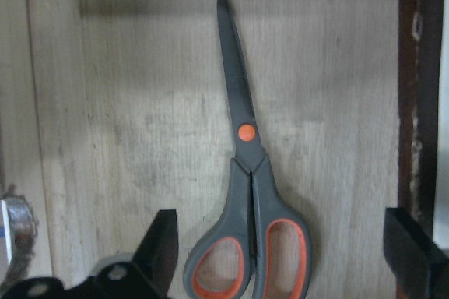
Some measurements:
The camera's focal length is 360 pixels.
[request] How far to the side of the end effector does the scissors lie?
[reply] Left: 0.010 m.
[request] For alignment with the scissors, how much vertical motion in the tool frame does the gripper need?
[reply] Up: 0.001 m.
[request] If the hand keeps moving straight where it points, how far until the fingertips are level with the scissors?
[reply] 0.044 m.
